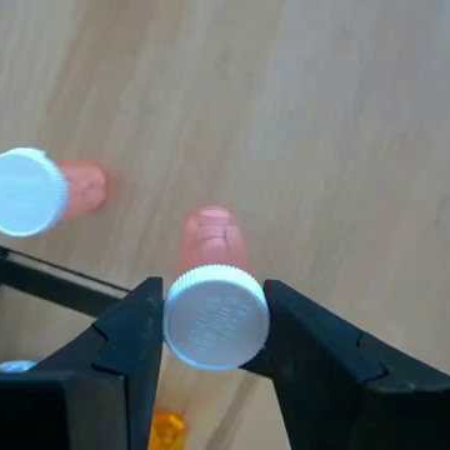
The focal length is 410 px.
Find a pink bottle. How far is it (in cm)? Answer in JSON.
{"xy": [35, 191], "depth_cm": 12.0}
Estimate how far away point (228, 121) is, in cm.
17.2
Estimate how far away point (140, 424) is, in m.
0.065
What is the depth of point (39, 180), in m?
0.120
